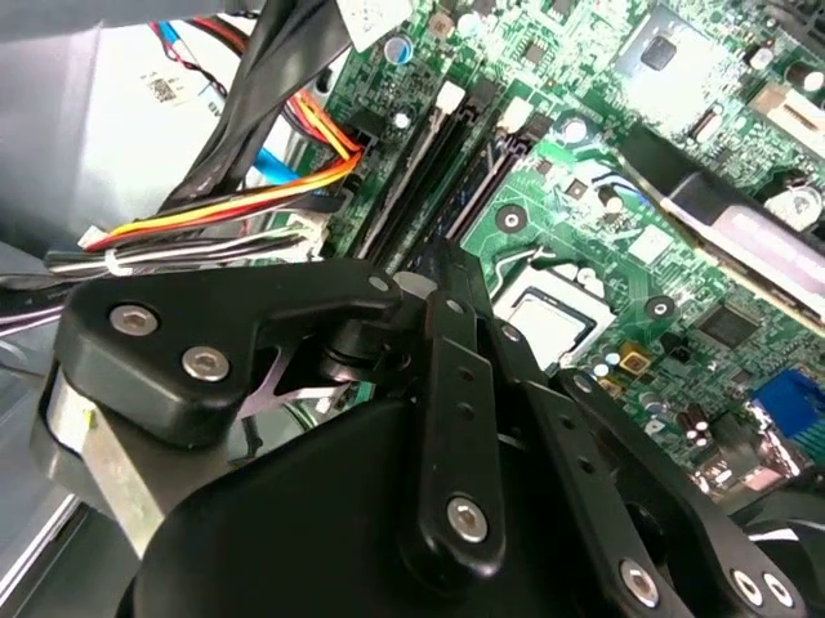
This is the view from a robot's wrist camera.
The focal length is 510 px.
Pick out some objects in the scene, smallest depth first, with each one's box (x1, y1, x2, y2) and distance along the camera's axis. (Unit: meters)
- multicolored cable bundle: [85, 91, 362, 252], 0.141 m
- green motherboard: [326, 0, 825, 470], 0.188 m

